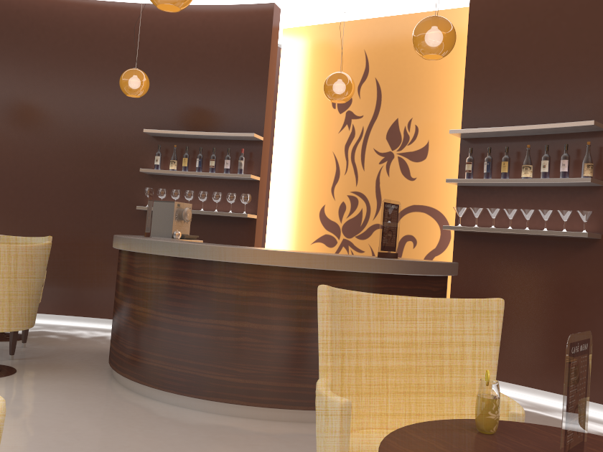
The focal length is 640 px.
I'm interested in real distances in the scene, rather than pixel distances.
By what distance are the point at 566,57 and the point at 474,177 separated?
127 centimetres

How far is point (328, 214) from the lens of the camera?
293 inches

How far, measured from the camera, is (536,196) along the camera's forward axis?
17.9ft

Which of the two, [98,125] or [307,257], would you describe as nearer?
[307,257]

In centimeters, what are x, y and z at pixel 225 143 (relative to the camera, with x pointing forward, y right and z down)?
(715, -86, -93)

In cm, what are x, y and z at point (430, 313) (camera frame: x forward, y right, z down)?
(261, 52, 36)

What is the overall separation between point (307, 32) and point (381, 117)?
151 cm

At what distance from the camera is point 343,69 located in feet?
24.4

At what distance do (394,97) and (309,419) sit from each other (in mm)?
4109

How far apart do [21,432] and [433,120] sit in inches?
198

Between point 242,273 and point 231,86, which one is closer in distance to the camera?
point 242,273

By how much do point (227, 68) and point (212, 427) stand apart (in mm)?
4463

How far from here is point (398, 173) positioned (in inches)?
277

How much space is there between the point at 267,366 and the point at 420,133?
147 inches

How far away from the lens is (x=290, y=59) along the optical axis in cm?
782

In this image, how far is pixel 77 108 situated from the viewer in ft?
24.1

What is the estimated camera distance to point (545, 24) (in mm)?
5503

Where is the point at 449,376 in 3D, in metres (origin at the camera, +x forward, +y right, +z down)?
(2.54, 0.58, 0.59)

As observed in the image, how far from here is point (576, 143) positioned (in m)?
5.26

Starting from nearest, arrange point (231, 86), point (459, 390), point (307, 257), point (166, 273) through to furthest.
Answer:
point (459, 390)
point (307, 257)
point (166, 273)
point (231, 86)

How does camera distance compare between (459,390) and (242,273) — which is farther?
(242,273)

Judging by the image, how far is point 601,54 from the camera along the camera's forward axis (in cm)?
515

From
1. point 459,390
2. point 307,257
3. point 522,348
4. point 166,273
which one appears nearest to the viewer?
point 459,390
